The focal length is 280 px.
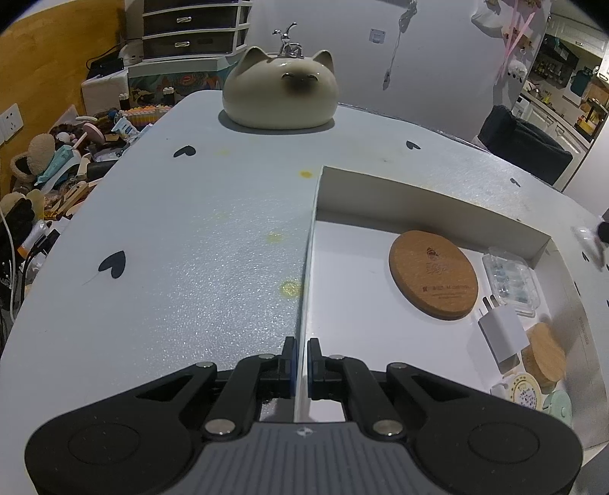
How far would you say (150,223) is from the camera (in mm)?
238

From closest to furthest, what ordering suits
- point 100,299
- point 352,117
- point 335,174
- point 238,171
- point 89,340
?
1. point 89,340
2. point 100,299
3. point 335,174
4. point 238,171
5. point 352,117

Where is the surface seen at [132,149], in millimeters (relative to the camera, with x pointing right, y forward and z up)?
(-235, 308, 175)

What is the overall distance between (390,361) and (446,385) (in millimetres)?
126

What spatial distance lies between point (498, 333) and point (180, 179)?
1.154 feet

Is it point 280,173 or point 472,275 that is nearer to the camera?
point 472,275

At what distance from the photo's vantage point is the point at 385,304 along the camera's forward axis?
8.79 inches

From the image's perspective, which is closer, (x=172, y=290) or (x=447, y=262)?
(x=172, y=290)

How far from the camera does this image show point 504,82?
72.9 cm

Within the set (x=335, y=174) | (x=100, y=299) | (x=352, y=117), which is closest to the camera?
(x=100, y=299)

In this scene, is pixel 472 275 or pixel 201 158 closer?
pixel 472 275

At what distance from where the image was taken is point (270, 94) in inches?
12.47

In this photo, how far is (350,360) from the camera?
0.11m

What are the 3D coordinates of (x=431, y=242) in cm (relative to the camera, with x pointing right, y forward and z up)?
(12.7, 26.3, 3.6)

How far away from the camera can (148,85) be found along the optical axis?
0.65 meters

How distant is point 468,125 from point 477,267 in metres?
1.06

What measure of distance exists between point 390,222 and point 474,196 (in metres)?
0.20

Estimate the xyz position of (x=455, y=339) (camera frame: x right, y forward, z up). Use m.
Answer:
(0.128, 0.213, -0.052)

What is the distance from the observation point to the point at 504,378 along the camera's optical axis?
196 mm

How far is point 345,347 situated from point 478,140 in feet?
2.60

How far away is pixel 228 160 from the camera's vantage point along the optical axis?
0.31 m

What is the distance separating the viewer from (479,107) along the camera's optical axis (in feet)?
2.81

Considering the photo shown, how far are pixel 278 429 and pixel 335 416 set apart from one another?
0.13 meters
